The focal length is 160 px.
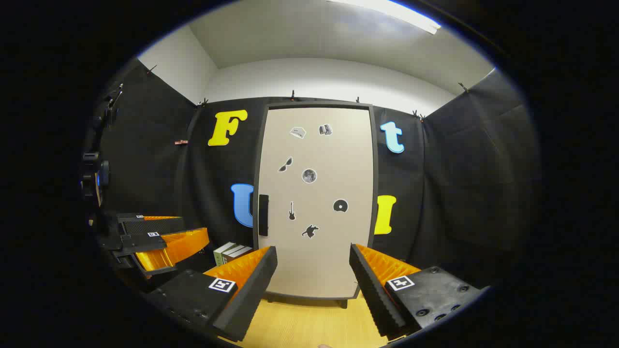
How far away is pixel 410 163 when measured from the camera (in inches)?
36.72

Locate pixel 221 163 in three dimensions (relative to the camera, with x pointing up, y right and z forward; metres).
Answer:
(0.052, -0.555, 0.850)

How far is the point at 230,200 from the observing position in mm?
830

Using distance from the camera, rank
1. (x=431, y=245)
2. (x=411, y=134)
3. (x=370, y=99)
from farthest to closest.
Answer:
(x=370, y=99)
(x=411, y=134)
(x=431, y=245)

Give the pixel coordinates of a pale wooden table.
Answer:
(310, 328)

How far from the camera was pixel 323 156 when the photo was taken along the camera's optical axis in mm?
440

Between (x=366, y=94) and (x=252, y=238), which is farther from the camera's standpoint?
(x=366, y=94)

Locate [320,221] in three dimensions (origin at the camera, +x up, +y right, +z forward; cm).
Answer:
(-16.0, 2.6, 41.0)

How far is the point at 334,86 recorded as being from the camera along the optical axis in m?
1.405

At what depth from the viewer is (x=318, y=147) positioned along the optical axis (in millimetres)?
447

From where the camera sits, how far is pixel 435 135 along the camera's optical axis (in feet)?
2.552

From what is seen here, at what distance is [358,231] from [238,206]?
28.19 inches

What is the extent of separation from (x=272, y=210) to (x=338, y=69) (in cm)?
188.9

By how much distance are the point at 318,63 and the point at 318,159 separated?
179.6 centimetres

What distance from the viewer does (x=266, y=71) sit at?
1.402 metres

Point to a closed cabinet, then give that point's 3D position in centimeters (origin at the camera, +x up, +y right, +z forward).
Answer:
[315, 202], at (-10.0, 1.0, 42.0)

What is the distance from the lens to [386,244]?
86.5cm

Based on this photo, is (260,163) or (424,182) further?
(424,182)

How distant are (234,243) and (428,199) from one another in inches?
45.93
